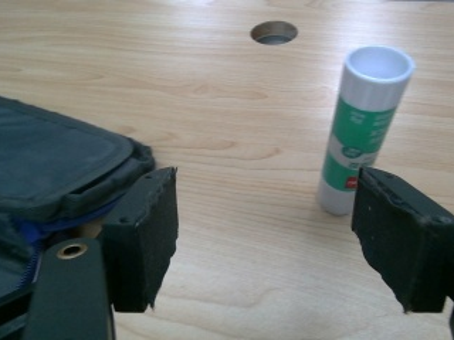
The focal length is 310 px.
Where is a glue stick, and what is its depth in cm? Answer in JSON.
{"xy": [365, 128], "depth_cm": 13.1}
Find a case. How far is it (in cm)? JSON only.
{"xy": [24, 163], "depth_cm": 18.2}
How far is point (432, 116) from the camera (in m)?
0.229
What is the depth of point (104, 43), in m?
0.338
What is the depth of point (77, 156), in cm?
19.3
